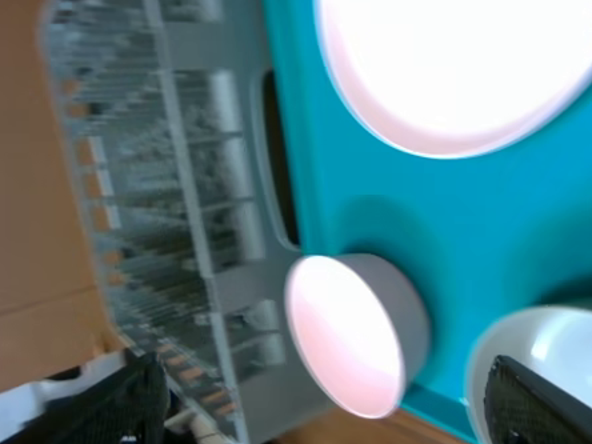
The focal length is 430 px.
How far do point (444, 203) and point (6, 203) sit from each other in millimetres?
801

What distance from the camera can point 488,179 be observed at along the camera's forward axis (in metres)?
0.235

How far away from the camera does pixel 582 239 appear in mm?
201

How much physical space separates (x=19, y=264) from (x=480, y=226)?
834 mm

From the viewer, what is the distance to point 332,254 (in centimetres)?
36.8

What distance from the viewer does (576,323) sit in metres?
0.205

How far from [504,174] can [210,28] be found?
0.236m

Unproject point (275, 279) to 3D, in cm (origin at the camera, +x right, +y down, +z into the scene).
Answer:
(-1.7, 4.9, 37.0)

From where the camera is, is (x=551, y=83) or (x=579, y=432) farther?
(x=551, y=83)

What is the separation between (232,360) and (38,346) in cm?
66.2

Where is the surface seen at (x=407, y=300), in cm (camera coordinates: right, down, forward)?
(7.3, 5.2, 28.0)

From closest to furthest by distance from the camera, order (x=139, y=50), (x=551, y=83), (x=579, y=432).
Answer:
1. (x=579, y=432)
2. (x=551, y=83)
3. (x=139, y=50)

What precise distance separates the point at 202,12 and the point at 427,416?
0.338 metres

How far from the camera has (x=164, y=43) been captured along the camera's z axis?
0.312 m

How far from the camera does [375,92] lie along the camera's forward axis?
276 millimetres

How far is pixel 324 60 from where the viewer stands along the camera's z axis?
12.70 inches

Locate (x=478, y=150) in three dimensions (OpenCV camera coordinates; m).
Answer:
(0.094, -0.037, 0.217)

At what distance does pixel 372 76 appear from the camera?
0.908ft

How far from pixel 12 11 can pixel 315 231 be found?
0.743 meters

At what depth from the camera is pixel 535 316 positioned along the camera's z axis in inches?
7.62

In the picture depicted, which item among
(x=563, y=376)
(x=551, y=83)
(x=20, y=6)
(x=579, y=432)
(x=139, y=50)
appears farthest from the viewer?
(x=20, y=6)

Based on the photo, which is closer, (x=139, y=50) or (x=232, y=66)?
(x=232, y=66)
